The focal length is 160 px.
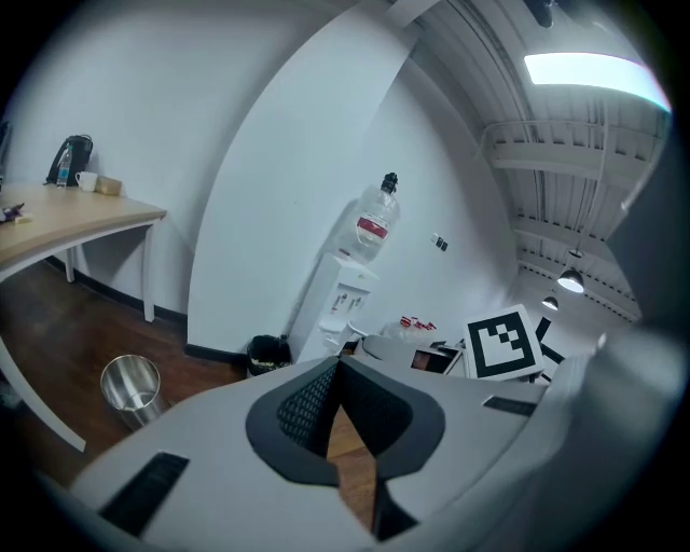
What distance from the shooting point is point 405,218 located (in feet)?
4.184

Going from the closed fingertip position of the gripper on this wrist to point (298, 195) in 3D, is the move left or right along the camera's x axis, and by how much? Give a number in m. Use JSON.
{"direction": "left", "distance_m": 0.210}

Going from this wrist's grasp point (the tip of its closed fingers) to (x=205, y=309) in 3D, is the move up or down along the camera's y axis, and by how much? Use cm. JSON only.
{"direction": "down", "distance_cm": 15.2}

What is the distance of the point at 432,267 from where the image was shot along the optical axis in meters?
1.643

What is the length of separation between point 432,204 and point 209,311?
187.4 centimetres

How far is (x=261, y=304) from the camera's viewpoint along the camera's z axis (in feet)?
2.646

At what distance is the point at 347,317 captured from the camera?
1.038 meters

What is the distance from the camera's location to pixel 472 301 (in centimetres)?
252.3

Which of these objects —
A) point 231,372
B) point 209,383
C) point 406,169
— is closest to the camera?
point 209,383

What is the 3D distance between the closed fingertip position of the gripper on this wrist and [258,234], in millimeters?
730

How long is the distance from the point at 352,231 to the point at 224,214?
2.170 ft

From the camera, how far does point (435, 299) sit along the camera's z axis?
6.153 ft

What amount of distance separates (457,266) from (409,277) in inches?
36.48

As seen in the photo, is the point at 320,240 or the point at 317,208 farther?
the point at 320,240

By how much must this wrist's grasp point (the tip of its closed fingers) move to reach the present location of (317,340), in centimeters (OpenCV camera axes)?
(-16.2, 38.8, 86.2)

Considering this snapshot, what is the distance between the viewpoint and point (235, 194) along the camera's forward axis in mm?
587

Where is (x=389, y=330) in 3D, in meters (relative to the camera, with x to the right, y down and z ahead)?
(0.495, 0.622, 1.583)

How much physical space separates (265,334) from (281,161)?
924mm

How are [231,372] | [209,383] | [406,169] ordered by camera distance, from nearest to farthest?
[209,383] < [231,372] < [406,169]

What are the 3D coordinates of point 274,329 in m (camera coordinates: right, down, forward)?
(-0.400, 0.350, 0.890)

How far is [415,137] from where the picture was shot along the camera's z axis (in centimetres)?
103.8

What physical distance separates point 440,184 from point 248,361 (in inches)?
79.19

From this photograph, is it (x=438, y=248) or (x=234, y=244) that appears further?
(x=438, y=248)

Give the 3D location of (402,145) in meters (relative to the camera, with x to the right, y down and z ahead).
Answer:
(0.471, -0.974, 1.028)

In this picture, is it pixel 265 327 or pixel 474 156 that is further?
pixel 474 156

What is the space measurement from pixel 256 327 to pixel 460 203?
222.6cm

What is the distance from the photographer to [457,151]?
1.247m
